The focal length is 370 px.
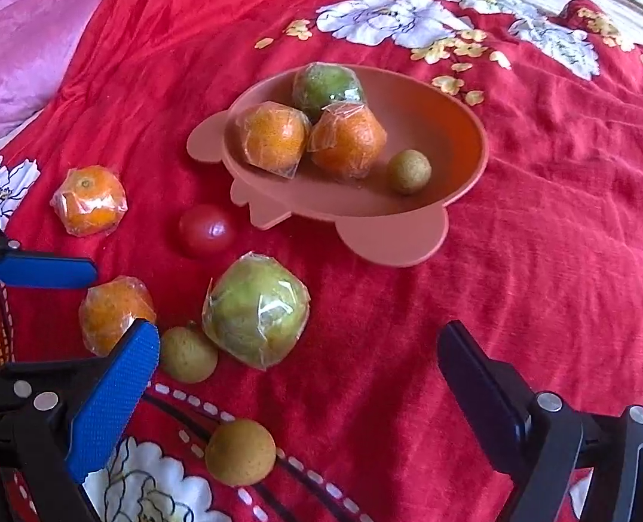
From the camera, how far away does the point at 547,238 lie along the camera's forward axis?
0.501 feet

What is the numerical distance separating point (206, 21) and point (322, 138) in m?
0.272

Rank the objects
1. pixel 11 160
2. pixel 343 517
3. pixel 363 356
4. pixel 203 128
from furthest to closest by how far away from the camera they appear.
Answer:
pixel 11 160
pixel 203 128
pixel 363 356
pixel 343 517

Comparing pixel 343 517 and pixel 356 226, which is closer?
pixel 343 517

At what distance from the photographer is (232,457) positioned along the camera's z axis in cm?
11.5

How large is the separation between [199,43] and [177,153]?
6.79 inches

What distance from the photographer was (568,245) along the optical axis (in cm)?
14.9

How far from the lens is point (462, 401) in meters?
0.094

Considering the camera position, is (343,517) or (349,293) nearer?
(343,517)

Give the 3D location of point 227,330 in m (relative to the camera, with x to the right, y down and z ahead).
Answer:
(-0.032, 0.025, 0.123)

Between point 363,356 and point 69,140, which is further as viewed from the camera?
point 69,140

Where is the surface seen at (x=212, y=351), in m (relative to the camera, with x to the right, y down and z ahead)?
(-0.045, 0.039, 0.146)

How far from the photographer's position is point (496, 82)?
222 millimetres

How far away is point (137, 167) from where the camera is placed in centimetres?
21.2

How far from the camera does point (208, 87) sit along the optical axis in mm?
243

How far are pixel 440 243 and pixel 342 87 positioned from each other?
11.4 centimetres

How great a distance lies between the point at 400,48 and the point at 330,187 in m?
0.160

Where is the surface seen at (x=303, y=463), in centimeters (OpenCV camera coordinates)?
(-0.6, 7.8, 12.5)

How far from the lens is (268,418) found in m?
0.137

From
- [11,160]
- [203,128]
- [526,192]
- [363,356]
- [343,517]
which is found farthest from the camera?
[11,160]

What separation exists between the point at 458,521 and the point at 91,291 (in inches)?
7.08

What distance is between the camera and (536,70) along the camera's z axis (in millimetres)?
233

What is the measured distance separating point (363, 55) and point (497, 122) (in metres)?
0.125
